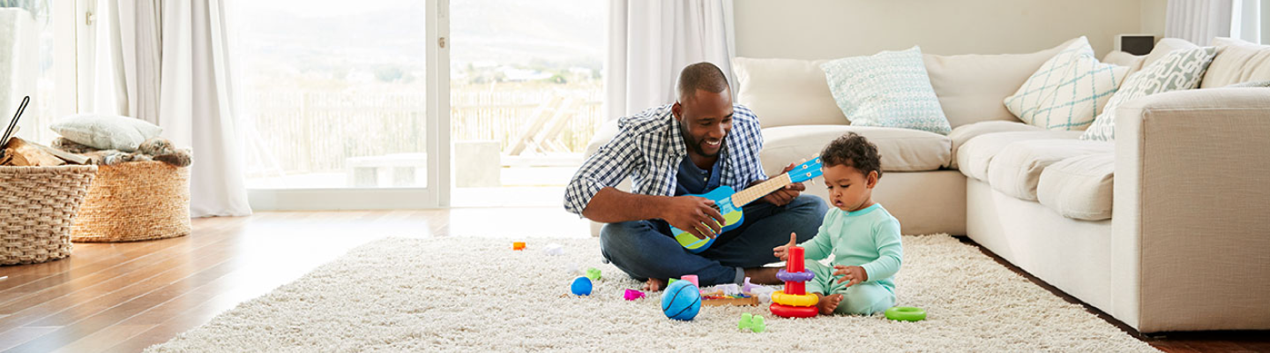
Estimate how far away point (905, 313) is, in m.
2.000
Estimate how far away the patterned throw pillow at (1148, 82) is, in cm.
288.3
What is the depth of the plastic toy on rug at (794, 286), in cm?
201.6
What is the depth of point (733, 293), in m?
2.174
